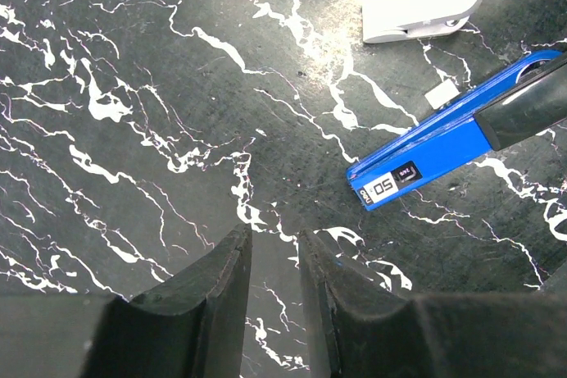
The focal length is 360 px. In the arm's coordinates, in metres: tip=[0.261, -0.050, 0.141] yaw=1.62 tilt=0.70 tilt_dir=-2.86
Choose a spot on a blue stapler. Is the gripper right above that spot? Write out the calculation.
Blue stapler: at (556, 81)
Where the gripper would land: (306, 182)
Offset right in the picture: about 0.130 m
Offset up in the picture: about 0.066 m
Picture right, in the arm's axes = (cos(yaw), sin(yaw)) = (cos(1.62), sin(1.62)) = (-0.049, 0.999)
Picture up, in the arm's axes = (-sin(yaw), cos(yaw)) = (-0.999, -0.049)
Move = offset right * picture right + offset up * picture up = 0.130 * (-0.049, 0.999) + 0.066 * (-0.999, -0.049) = (-0.072, 0.127) m
New position = tip + move = (0.261, -0.050) + (-0.072, 0.127) = (0.189, 0.077) m
Length of the move = sqrt((-0.072)^2 + 0.127^2) = 0.146 m
Lined up (within 0.02 m)? 0.146 >= 0.02, so no
